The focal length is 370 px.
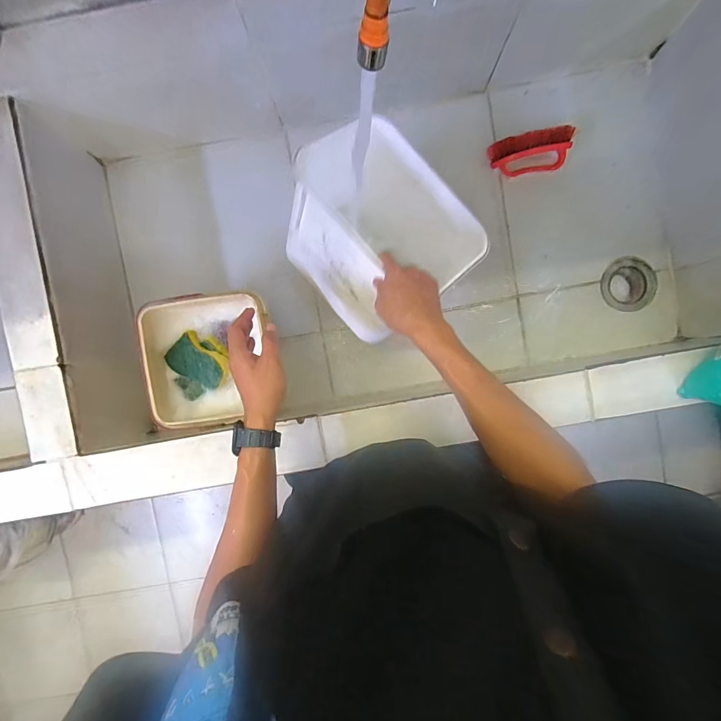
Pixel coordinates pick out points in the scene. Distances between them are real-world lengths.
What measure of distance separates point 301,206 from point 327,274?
0.110 meters

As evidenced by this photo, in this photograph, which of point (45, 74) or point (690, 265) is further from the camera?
point (690, 265)

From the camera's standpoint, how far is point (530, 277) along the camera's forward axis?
0.766 metres

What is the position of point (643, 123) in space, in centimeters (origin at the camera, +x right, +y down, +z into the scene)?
(52.0, -43.0, 72.1)

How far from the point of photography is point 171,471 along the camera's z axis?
0.567 metres

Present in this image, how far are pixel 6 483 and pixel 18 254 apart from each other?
349mm

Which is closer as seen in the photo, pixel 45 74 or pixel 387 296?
pixel 387 296

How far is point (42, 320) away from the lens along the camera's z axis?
1.877 feet

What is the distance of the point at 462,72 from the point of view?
687 millimetres

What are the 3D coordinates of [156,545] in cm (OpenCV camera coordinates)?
(-79.6, 72.9, 141.2)

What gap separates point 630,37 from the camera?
69.0 centimetres

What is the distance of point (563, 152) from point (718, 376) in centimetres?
47.7

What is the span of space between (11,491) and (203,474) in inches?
11.63

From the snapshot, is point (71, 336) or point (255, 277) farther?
point (255, 277)

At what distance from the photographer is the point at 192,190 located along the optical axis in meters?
0.824

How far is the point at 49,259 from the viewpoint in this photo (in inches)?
23.13

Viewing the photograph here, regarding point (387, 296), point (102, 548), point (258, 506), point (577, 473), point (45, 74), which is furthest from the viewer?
point (102, 548)

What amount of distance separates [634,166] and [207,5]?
76.2cm

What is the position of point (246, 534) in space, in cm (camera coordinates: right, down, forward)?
(-12.8, 19.6, 40.4)

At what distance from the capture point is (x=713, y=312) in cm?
66.0

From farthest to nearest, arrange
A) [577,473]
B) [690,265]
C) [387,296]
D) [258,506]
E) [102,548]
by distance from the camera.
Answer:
[102,548]
[690,265]
[387,296]
[258,506]
[577,473]

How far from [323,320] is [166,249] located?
0.402 metres

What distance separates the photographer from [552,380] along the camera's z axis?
55.1 cm
